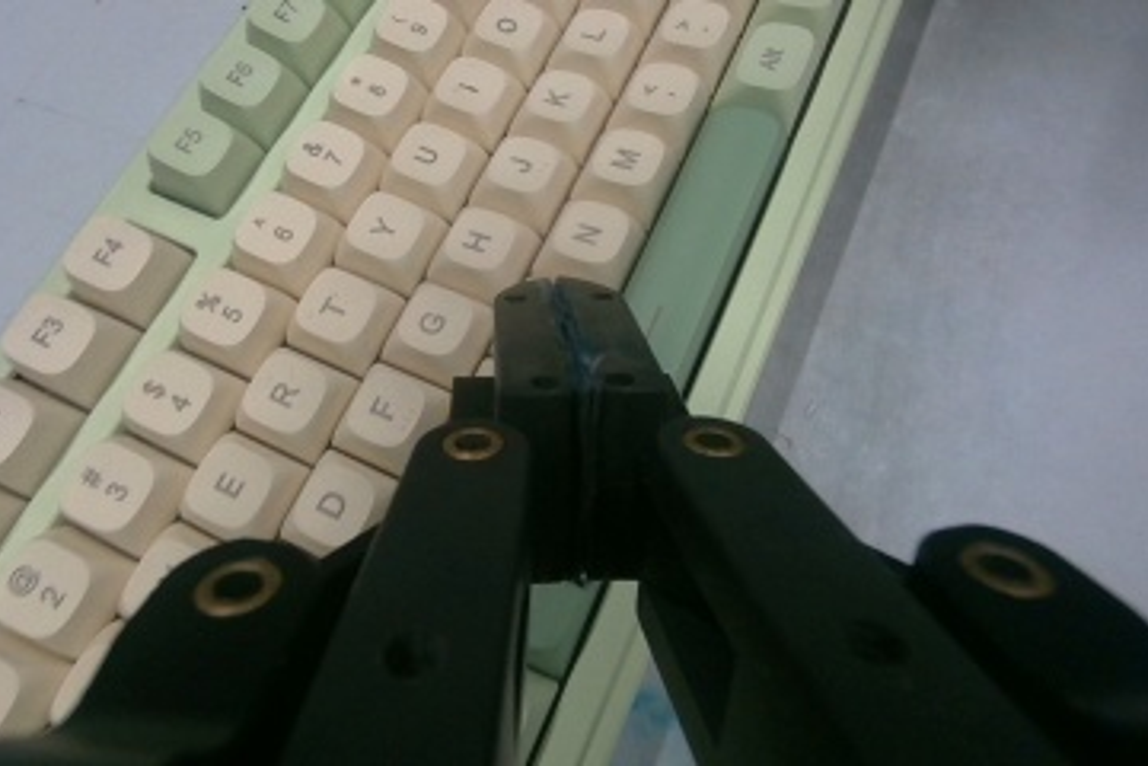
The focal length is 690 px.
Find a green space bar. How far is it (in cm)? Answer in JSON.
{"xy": [712, 212], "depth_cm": 13.3}
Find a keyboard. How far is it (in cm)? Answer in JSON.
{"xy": [409, 151], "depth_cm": 14.2}
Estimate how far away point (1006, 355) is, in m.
0.144
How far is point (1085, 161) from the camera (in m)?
0.159
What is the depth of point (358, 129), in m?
0.145
